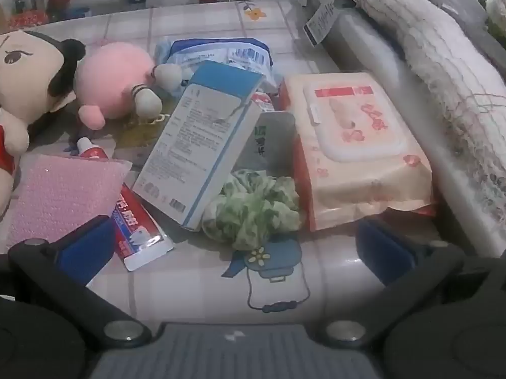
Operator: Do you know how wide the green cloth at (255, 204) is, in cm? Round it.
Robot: 7
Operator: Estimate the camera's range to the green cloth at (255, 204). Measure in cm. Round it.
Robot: 27
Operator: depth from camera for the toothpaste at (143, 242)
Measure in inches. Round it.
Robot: 11
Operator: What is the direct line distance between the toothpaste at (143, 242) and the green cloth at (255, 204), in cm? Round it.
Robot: 9
